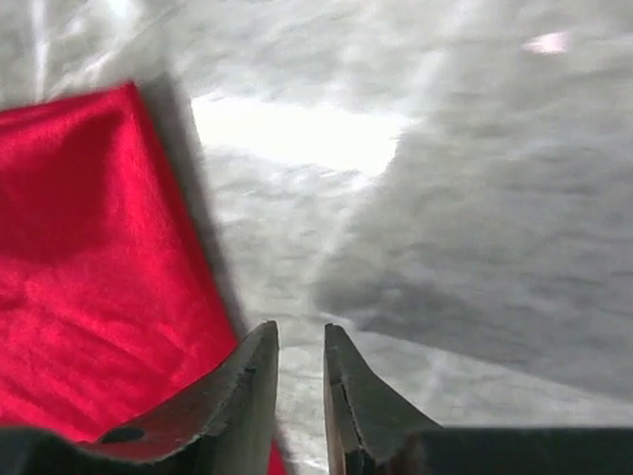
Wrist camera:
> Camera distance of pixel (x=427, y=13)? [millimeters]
About 111 mm
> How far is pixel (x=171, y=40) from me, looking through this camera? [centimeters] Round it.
About 14 cm
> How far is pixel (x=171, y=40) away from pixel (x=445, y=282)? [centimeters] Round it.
About 9 cm
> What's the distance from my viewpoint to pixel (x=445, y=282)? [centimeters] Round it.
About 14 cm
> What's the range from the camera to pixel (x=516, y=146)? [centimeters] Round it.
About 12 cm
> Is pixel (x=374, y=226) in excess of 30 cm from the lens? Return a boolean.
False
